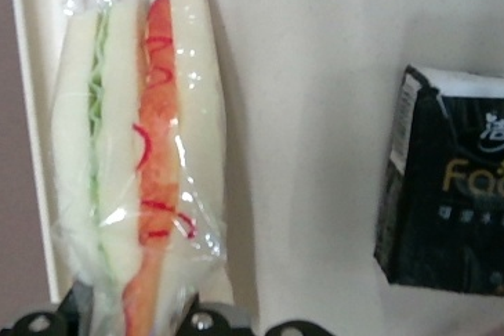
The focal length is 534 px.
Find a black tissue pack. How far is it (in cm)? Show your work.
Pixel: (475, 183)
Edge pixels: (462, 291), (499, 78)
Span in the image = √((499 - 462)² + (291 - 78)²) = 216 px
True span ≈ 7.1 cm
Depth = focal length × true span / span in the image = 534 × 7.1 / 216 = 17.6 cm
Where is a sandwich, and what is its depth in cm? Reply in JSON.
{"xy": [138, 162], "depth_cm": 14.2}
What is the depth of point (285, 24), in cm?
18.9
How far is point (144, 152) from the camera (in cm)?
14.3
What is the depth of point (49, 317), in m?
0.110
